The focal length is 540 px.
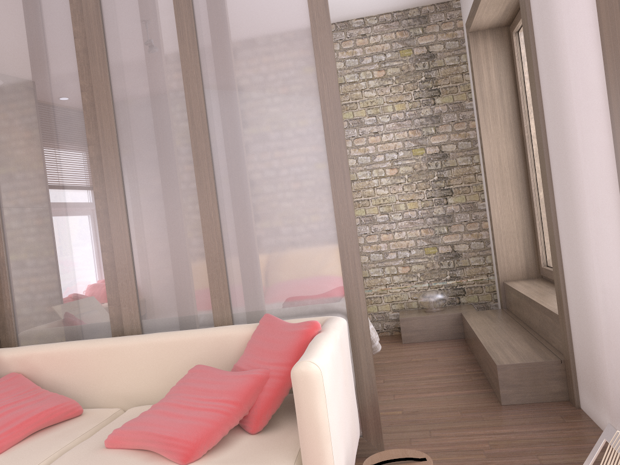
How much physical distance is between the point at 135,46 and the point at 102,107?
0.38m

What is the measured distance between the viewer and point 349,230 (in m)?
2.67

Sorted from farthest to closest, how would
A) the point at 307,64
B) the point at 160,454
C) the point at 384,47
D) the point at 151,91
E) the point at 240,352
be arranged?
the point at 384,47
the point at 151,91
the point at 307,64
the point at 240,352
the point at 160,454

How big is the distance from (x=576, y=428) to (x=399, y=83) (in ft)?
12.1

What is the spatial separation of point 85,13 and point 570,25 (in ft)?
8.12

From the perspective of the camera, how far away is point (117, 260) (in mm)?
2933

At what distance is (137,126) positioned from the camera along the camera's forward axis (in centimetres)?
291

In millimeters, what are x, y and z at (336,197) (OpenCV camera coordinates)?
(134, -174, 2680)

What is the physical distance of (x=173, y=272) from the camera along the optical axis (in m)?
2.90

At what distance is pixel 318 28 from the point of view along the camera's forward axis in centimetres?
268

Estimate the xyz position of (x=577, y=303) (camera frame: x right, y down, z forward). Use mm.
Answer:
(1394, 370, 2793)

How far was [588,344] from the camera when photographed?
2700 millimetres

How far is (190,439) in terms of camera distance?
5.96 feet

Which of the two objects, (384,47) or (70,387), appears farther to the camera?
(384,47)

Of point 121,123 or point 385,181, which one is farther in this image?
point 385,181

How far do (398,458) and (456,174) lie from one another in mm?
3898

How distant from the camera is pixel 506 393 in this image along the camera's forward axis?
315cm

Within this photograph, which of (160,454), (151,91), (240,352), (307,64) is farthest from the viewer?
(151,91)

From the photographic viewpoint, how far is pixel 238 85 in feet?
9.07

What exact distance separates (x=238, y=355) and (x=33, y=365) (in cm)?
107

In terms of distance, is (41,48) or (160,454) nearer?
(160,454)

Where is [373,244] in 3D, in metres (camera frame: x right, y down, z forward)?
(0.65, 0.12, 5.48)

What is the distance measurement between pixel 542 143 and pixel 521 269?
213 cm
